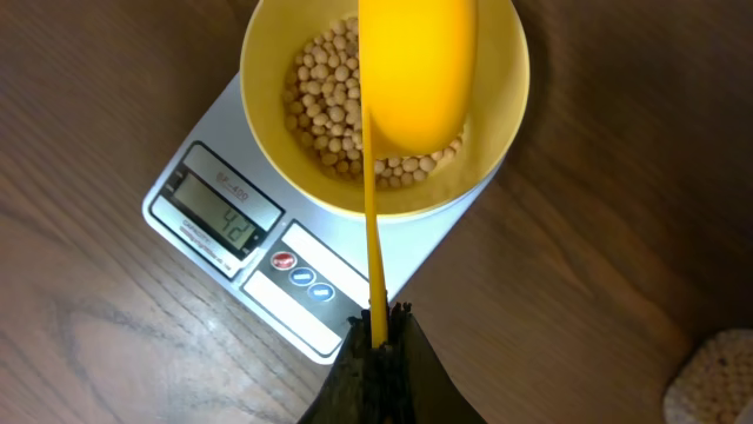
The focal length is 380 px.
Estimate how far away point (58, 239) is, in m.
0.244
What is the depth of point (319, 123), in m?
0.187
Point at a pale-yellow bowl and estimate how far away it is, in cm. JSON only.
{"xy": [288, 21], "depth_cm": 17.2}
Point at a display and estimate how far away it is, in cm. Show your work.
Position in the image: (218, 213)
Edges: (182, 185), (247, 238)
Apparent size = √((247 - 182)² + (238 - 185)²) = 84 px
Actual size ≈ 5.0 cm
Depth = focal length × actual size / apparent size = 380 × 5.0 / 84 = 22.6 cm
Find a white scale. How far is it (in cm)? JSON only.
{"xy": [280, 249], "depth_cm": 22.2}
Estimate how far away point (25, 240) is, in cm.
24.4
